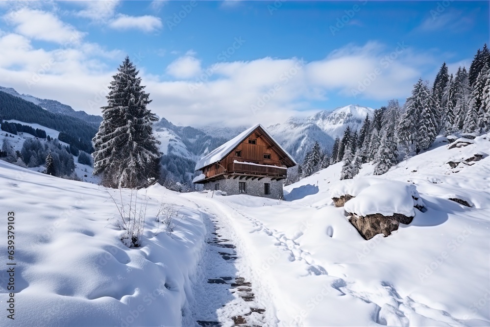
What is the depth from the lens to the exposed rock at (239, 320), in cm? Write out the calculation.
Edges: (232, 320), (245, 318)
Actual size across the view ≈ 19.4 cm
Size in the image = sqrt((245 - 232)^2 + (320 - 318)^2) = 13 px
Focal length ≈ 230 px
Depth = focal length * actual size / size in the image = 230 * 19.4 / 13 = 343.2 cm
